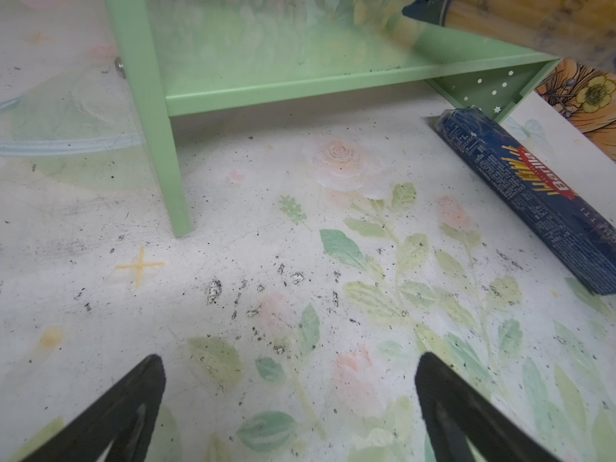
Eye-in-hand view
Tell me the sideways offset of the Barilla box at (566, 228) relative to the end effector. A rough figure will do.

I'd say 312 millimetres right.

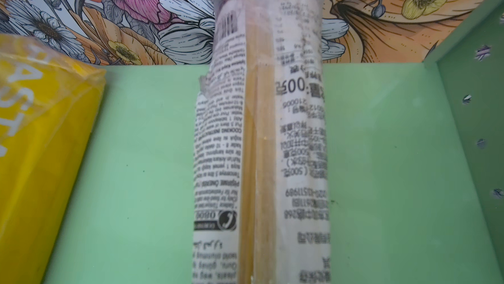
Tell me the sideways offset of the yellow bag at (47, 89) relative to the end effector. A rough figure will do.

I'd say 121 millimetres left.

